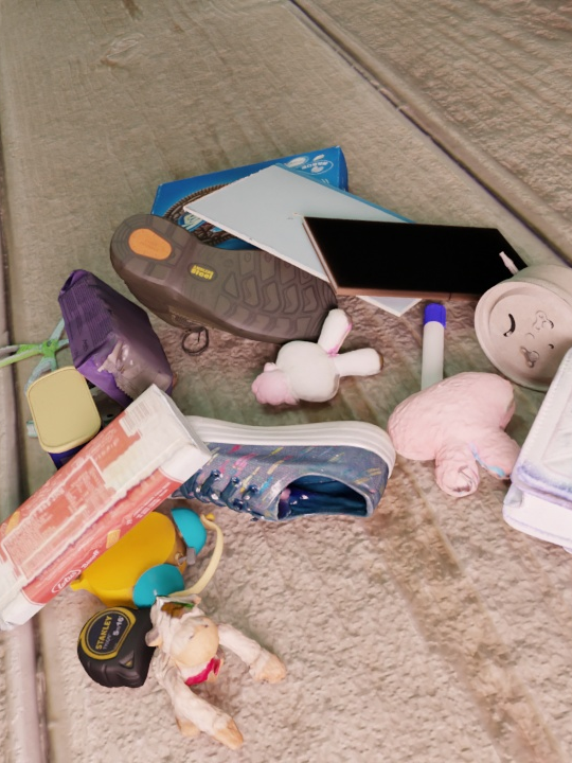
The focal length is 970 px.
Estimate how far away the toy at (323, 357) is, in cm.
91.6
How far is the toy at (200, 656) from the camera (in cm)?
67.4
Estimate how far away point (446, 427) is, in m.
0.760
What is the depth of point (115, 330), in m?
0.944
